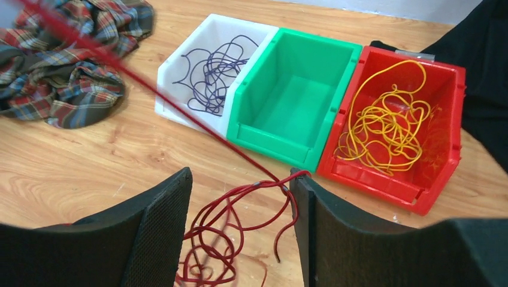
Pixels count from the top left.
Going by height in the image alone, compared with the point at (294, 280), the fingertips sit higher.
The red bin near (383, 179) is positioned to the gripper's right.
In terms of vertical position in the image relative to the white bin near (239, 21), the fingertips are further down.
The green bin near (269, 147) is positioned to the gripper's right.
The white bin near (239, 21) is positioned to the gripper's left.
